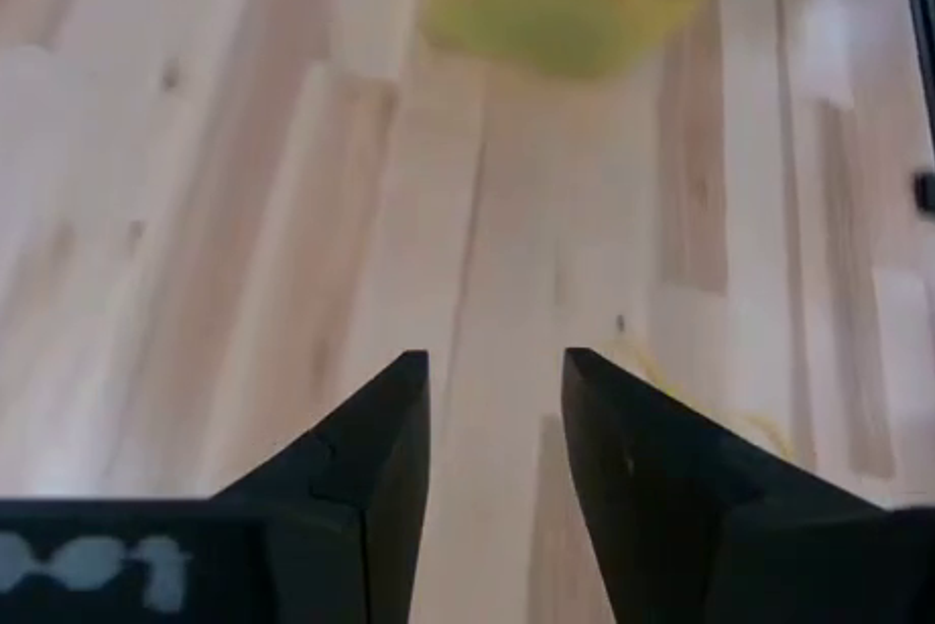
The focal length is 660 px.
In the gripper frame, how far must I translate up or down so I'm aligned with the yellow translucent bin seen at (557, 21) (meters)? Answer: Up: 0.058 m.
Is the gripper going to be short of the yellow translucent bin seen at (557, 21) even after moving 0.1 m in the direction it points? Yes or no? Answer: Yes.
What's the left-right separation from the fingertips to the yellow translucent bin seen at (557, 21) (meters)? Answer: Right: 0.043 m.
